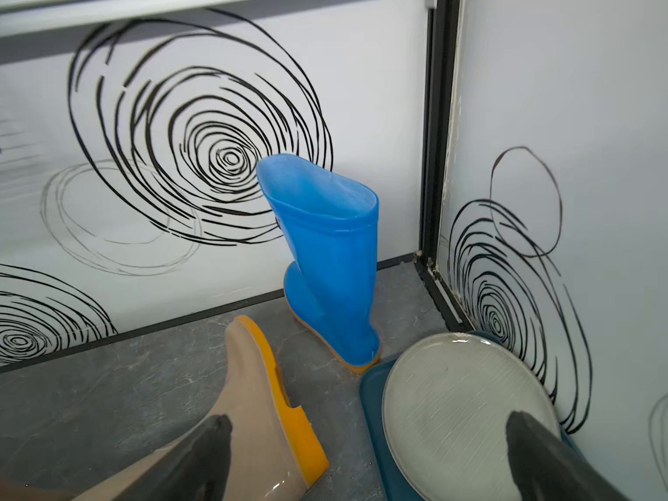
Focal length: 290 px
Relative to the TCP, is the gripped blue boot off to the right?
No
Please tell me the depth of the gripped blue boot as seen from the camera. I need it in meters.
0.258 m
Give the vertical distance between the gripper's pointing direction and the gripped blue boot in the hand-mounted camera view. I need it in meters.
Up 0.013 m
